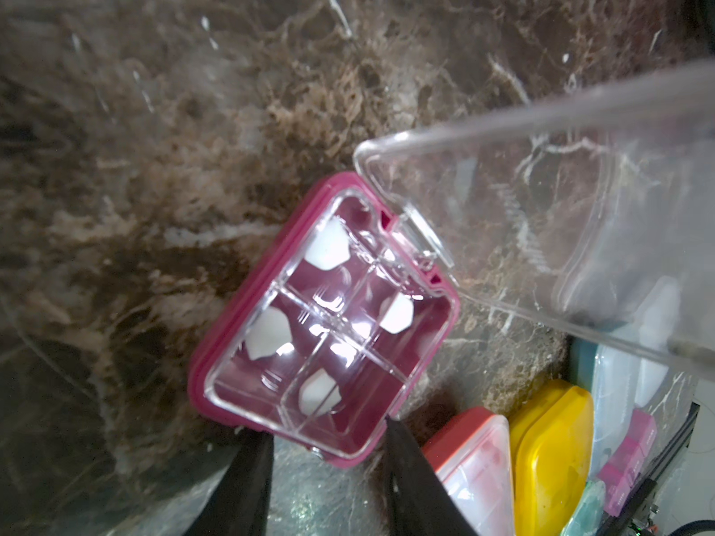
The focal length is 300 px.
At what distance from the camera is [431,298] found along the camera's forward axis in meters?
0.106

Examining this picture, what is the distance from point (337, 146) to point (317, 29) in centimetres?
2.9

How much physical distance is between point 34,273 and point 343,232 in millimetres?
72

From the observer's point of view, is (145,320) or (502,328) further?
(502,328)

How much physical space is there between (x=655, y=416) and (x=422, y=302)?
0.481 metres

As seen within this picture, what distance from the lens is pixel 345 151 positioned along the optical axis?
94 millimetres

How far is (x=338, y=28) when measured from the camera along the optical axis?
86mm

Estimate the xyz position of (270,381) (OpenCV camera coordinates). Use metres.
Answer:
(-0.026, 0.031, 0.085)

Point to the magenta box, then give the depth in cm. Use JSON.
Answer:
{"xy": [321, 325], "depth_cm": 9.1}

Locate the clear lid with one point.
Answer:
[553, 208]

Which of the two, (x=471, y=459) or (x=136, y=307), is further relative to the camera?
(x=471, y=459)

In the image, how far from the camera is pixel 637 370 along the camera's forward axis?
0.791ft

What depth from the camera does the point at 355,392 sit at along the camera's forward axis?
0.334 feet

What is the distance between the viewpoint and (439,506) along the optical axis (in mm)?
65

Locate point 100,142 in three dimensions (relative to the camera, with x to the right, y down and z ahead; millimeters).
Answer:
(-56, -26, 60)

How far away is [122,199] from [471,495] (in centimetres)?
18.0

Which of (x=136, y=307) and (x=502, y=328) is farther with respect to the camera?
(x=502, y=328)

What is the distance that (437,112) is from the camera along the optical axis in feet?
0.371

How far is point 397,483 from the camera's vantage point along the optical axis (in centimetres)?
8.0
